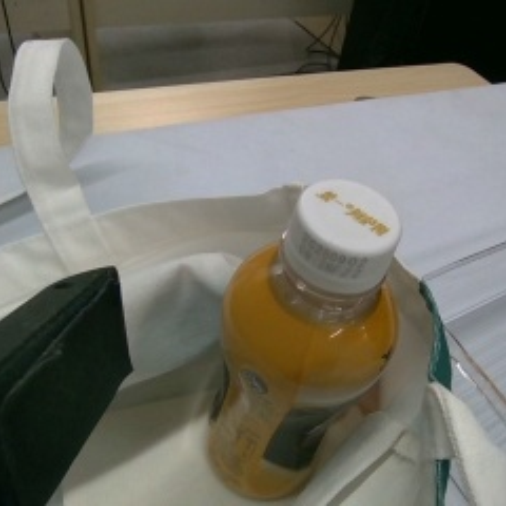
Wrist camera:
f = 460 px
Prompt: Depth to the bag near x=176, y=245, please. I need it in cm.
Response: It's 24.3 centimetres away.

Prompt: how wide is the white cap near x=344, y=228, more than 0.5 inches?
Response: yep

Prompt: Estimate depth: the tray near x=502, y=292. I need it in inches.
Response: The depth is 14.0 inches.

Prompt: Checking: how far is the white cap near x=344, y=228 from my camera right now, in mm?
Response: The depth is 117 millimetres.

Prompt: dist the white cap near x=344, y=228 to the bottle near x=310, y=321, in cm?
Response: About 3.0 centimetres, straight-line.

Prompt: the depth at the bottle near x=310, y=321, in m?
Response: I'd estimate 0.130 metres.

